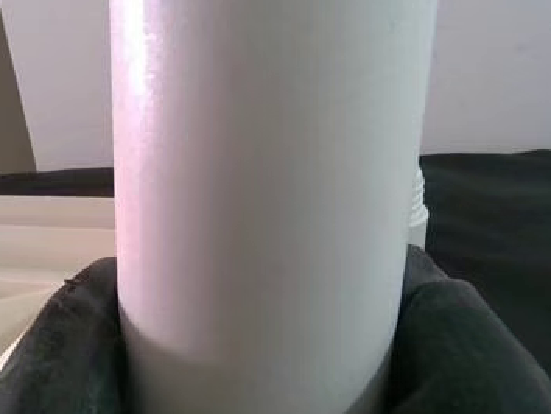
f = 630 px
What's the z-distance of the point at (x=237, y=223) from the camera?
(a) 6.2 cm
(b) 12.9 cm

(a)

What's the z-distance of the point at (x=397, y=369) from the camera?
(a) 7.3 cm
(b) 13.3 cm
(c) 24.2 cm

(a)

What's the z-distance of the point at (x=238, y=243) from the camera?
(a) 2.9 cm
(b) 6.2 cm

(b)

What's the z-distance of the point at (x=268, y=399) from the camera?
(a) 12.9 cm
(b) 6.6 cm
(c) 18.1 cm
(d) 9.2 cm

(b)

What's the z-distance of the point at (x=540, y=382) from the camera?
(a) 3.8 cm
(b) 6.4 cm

(b)

